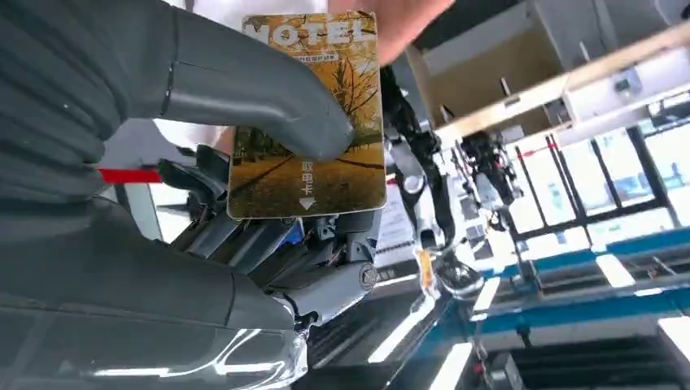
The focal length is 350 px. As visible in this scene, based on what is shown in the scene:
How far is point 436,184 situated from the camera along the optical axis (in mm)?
1827

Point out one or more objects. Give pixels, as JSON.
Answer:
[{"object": "yellow hotel card", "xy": [325, 171]}]

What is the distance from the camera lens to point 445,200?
1.80 meters
